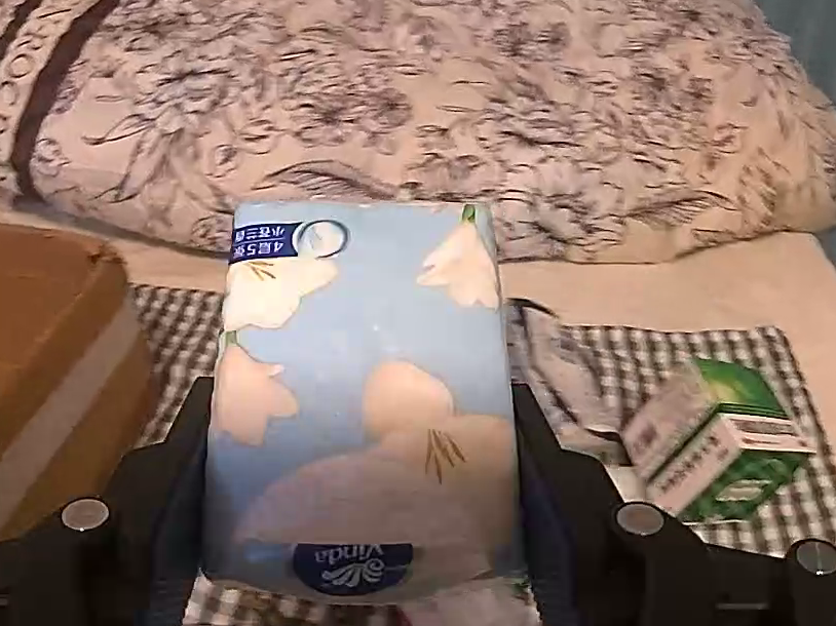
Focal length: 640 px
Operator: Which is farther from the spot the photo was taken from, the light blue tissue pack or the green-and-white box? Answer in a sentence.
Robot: I'd go with the green-and-white box.
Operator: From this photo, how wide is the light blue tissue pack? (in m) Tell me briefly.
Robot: Roughly 0.049 m.
